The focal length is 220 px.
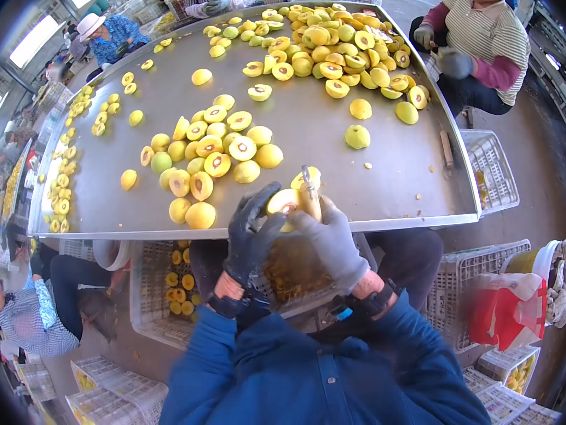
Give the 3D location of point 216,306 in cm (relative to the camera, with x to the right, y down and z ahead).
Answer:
(-10.6, 14.6, 30.8)

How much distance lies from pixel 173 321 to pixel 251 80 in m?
1.011

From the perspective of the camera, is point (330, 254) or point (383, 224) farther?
point (383, 224)

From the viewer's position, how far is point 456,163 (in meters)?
0.438

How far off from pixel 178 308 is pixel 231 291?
715mm

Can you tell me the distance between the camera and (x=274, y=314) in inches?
19.12

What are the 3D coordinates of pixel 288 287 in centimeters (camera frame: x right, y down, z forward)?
(2.1, 27.9, 78.0)

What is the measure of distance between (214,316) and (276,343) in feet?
0.584

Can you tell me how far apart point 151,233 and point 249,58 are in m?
0.691

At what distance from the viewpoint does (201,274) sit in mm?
480

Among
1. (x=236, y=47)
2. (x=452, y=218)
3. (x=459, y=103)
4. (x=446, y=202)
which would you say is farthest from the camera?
(x=236, y=47)

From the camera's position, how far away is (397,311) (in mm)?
269

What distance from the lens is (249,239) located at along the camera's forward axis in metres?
0.300

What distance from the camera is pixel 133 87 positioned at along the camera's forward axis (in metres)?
0.684

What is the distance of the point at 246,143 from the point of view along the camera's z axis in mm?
507

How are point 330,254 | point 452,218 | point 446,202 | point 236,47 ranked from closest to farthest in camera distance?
point 330,254 < point 452,218 < point 446,202 < point 236,47

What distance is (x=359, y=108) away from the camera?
499mm

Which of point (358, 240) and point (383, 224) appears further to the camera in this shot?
point (358, 240)

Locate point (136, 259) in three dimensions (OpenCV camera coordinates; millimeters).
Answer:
(-554, 171, 675)

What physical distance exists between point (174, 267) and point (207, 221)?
578 mm

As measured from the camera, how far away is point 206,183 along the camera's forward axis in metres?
0.486

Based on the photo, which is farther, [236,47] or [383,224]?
[236,47]

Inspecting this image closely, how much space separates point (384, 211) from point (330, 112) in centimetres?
30.7
